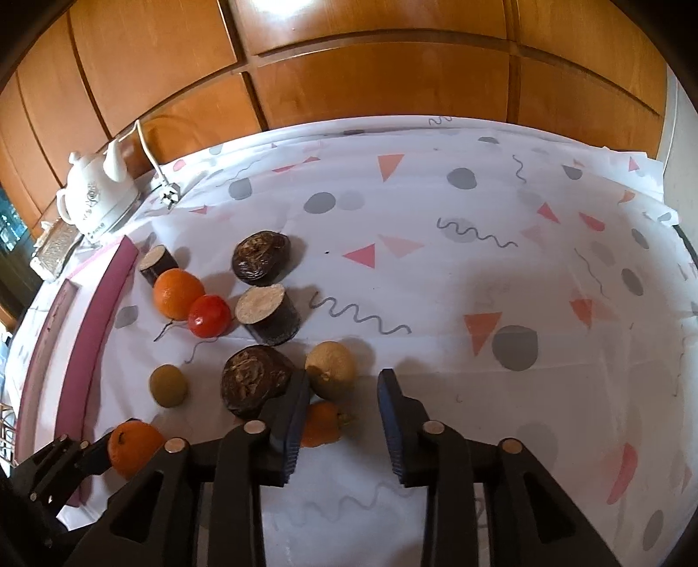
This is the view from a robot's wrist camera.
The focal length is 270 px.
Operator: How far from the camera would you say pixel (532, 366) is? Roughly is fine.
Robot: 0.12 m.
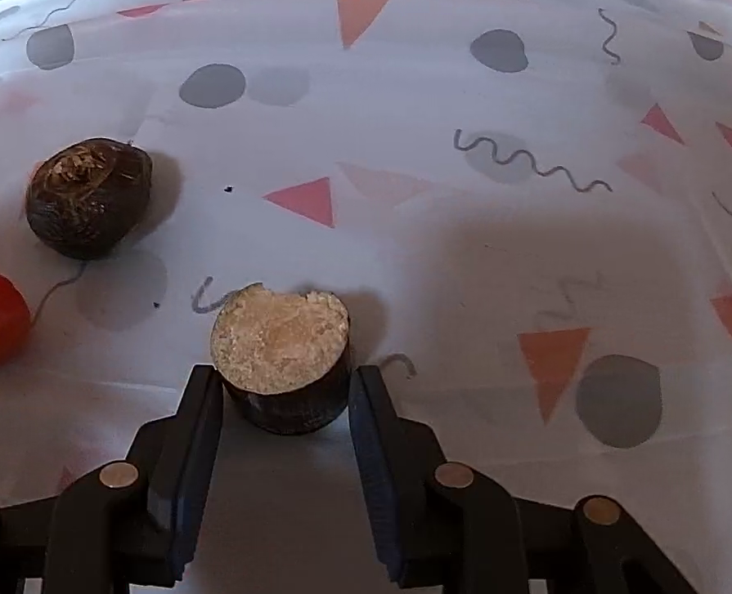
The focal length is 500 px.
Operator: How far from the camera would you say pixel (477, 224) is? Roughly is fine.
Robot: 0.17 m.
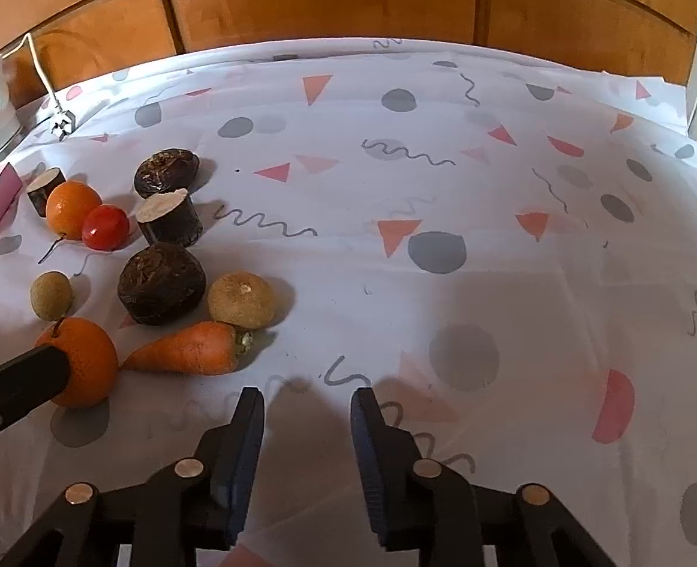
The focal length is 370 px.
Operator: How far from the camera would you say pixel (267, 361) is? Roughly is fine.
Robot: 0.15 m.
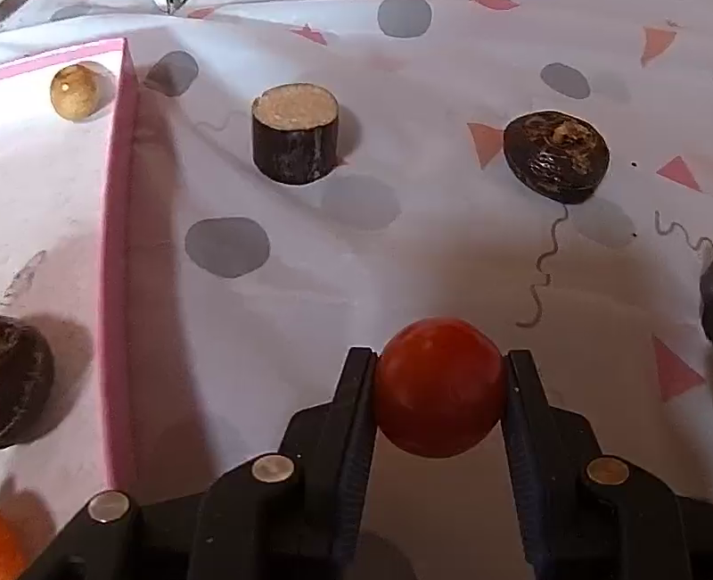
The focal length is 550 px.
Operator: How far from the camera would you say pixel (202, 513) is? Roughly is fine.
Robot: 0.07 m.
